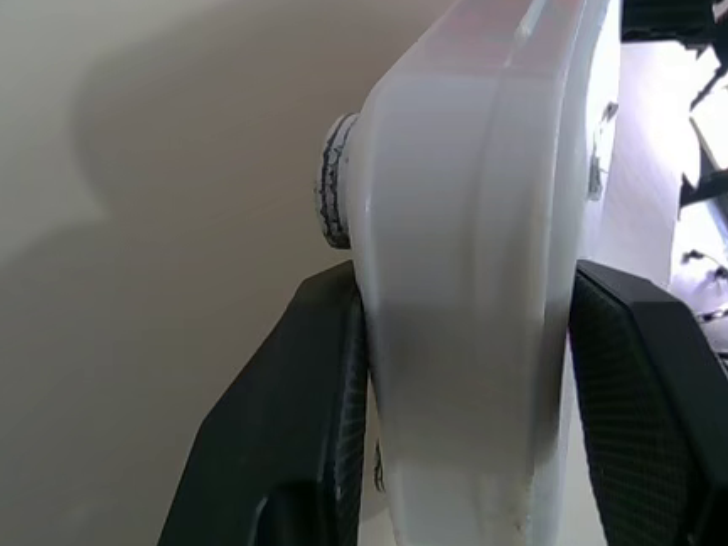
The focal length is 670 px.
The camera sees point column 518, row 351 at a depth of 3.2 in.
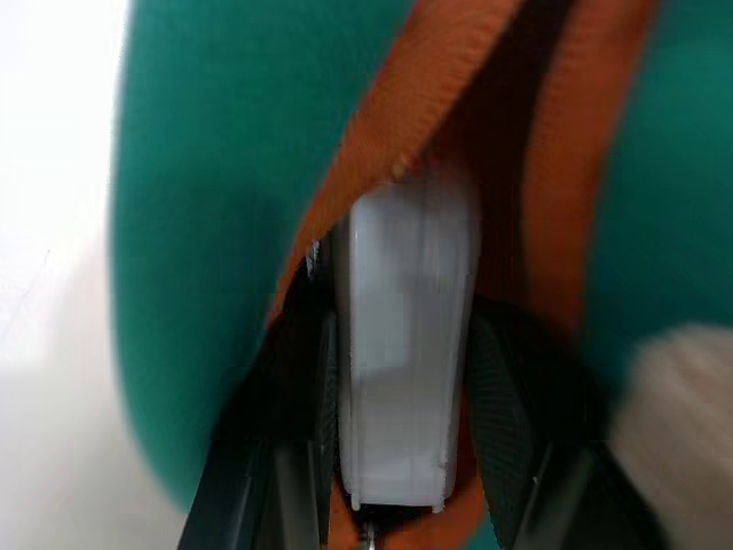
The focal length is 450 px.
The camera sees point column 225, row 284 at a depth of 2.4 in.
